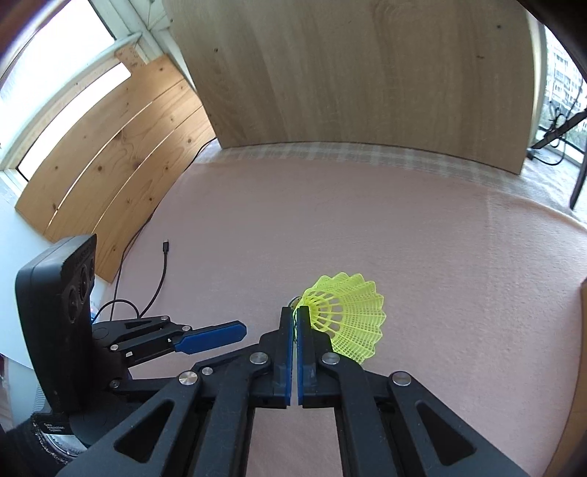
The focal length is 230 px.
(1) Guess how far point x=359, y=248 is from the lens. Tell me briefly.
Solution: Estimated at 8.6 in.
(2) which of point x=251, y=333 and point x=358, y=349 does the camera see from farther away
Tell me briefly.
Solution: Point x=251, y=333 is more distant.
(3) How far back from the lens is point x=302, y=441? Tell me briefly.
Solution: Roughly 5.7 in from the viewpoint.
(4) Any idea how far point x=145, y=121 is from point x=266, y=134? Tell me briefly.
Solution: I get 10.5 in.
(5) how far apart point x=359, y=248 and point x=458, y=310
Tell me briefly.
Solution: About 4.5 in.
